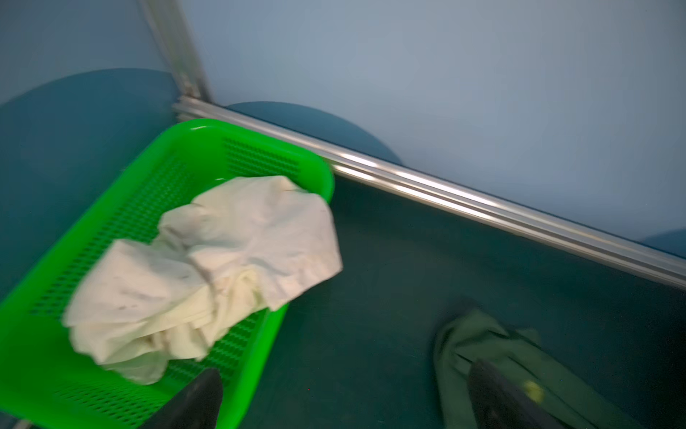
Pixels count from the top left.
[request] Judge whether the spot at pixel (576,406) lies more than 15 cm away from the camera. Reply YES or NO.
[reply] YES
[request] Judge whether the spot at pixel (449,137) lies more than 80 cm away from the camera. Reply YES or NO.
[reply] NO
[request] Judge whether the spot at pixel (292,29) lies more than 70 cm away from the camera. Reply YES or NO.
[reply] NO
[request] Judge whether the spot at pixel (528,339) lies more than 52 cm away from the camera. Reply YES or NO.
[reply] NO
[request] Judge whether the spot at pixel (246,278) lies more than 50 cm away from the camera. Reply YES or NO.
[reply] NO
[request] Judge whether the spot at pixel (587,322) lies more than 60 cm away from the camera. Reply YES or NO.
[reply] NO
